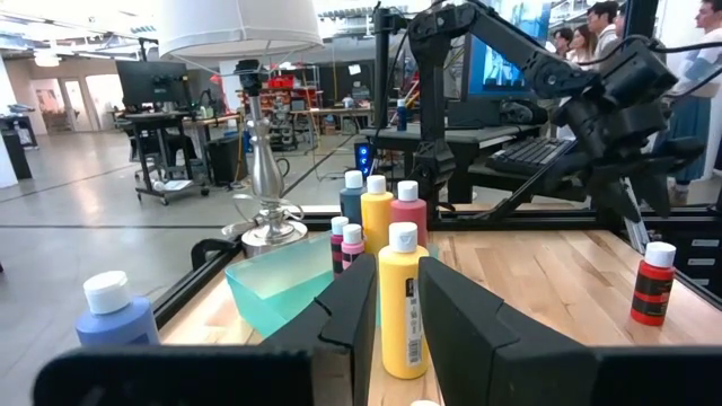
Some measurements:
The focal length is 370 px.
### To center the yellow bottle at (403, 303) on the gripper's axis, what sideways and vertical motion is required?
Right 1.1 inches / down 6.0 inches

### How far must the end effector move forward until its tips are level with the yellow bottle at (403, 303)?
Roughly 8.0 inches

